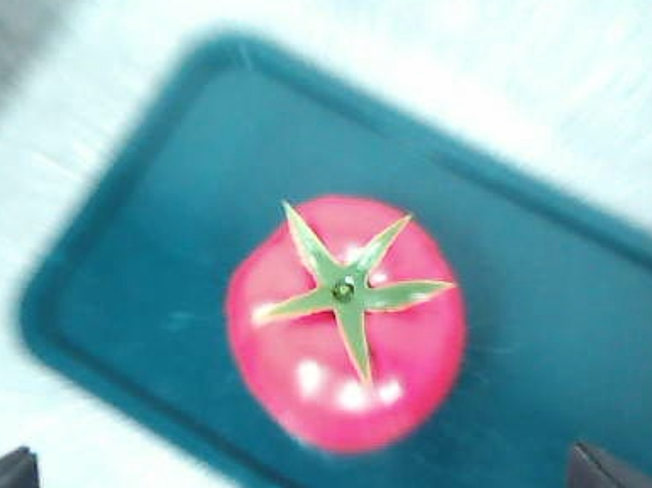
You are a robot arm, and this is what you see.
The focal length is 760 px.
From the viewpoint of this photo, the tray at pixel (595, 392) is 0.279 metres away.
The tomato at pixel (344, 322) is at a depth of 0.220 metres.
Looking at the surface at (326, 383) and the surface at (132, 36), what sits nearer the lens is the surface at (326, 383).
Measured point to point, the tray at pixel (595, 392) and the tomato at pixel (344, 322) are 0.114 metres apart.
The camera sees the surface at (246, 205) at a depth of 0.308 metres.
The camera depth at the surface at (442, 55) is 0.328 metres.
